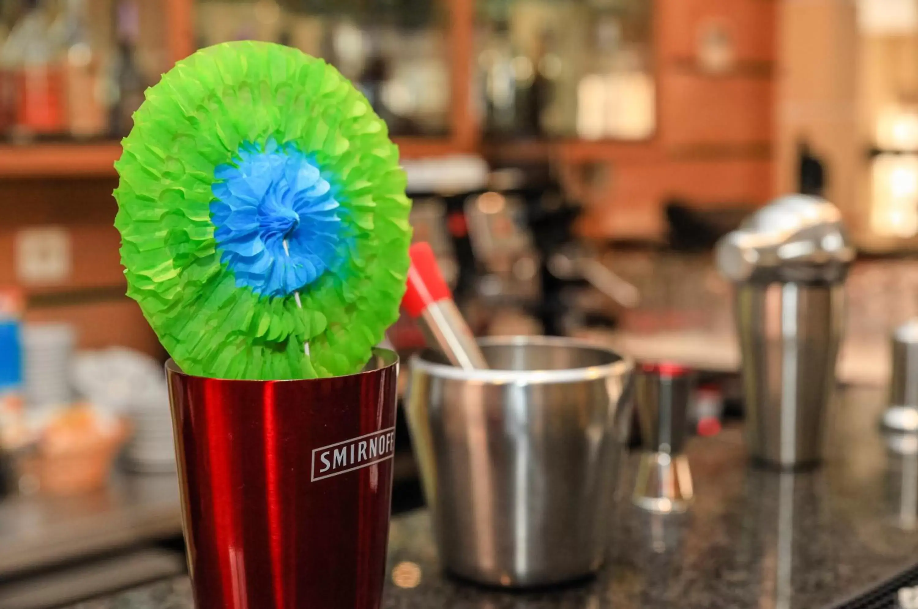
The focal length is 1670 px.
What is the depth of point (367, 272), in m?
0.855
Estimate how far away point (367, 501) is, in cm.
86.3
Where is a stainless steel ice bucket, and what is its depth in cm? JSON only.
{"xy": [521, 457], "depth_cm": 99.7}
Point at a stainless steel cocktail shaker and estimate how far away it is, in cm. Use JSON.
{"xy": [788, 322], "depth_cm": 127.2}
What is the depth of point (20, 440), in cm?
181.9
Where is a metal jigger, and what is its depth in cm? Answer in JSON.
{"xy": [663, 437], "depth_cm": 116.0}
